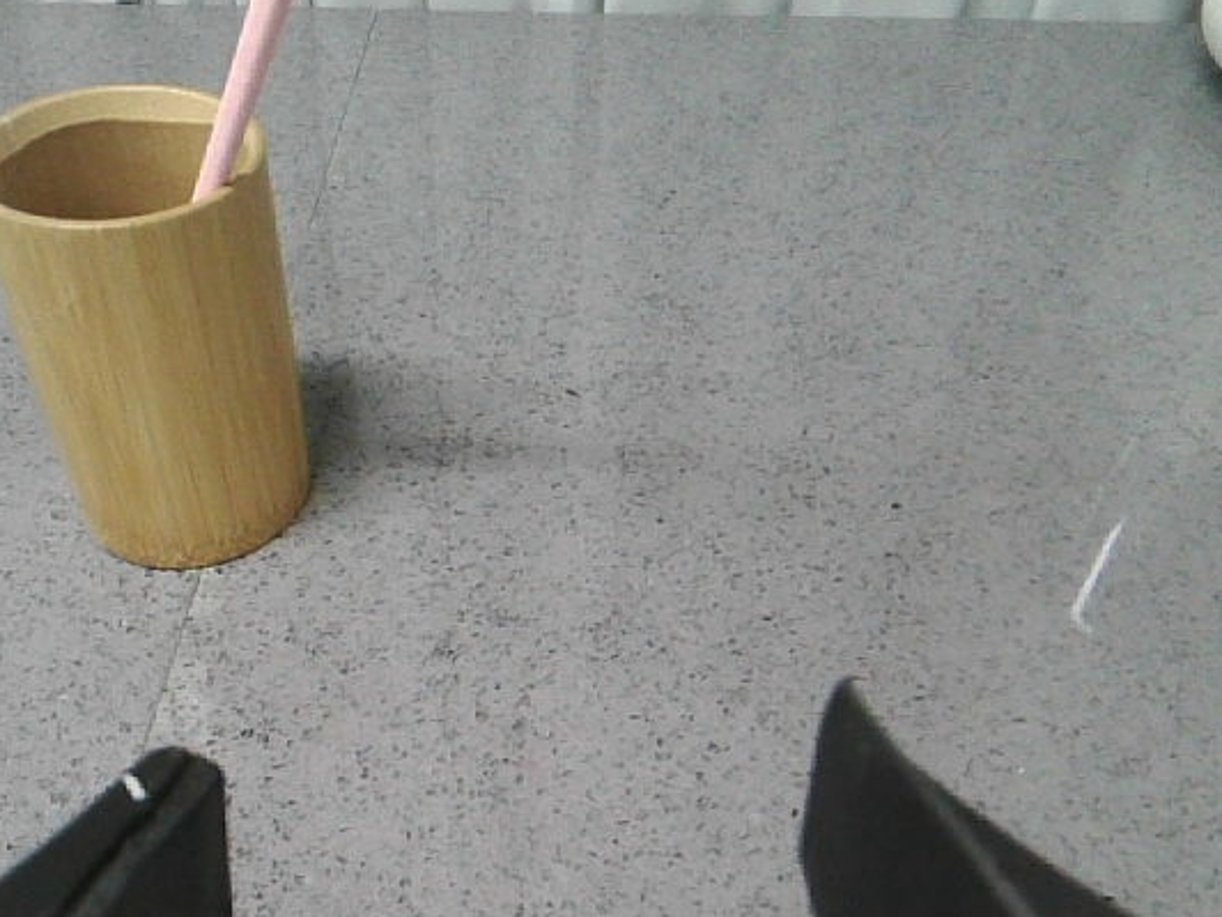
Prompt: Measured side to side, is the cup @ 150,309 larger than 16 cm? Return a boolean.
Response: False

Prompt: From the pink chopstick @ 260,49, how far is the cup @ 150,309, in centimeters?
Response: Approximately 7.5 cm

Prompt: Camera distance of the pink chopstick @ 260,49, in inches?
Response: Approximately 10.7 in

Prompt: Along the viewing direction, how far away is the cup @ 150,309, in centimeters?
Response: Approximately 30.6 cm

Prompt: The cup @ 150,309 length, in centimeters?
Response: Approximately 14.9 cm

